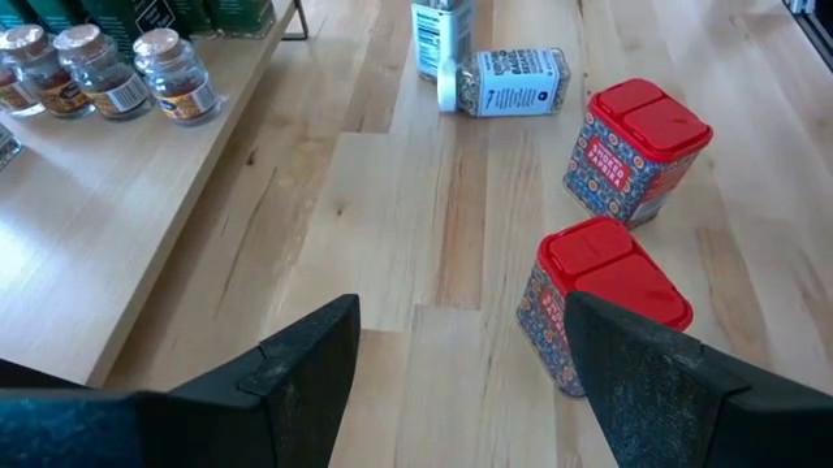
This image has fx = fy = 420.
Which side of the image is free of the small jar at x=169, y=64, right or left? right
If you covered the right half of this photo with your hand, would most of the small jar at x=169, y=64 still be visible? yes
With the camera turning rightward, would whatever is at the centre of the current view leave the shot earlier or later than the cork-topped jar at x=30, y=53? later
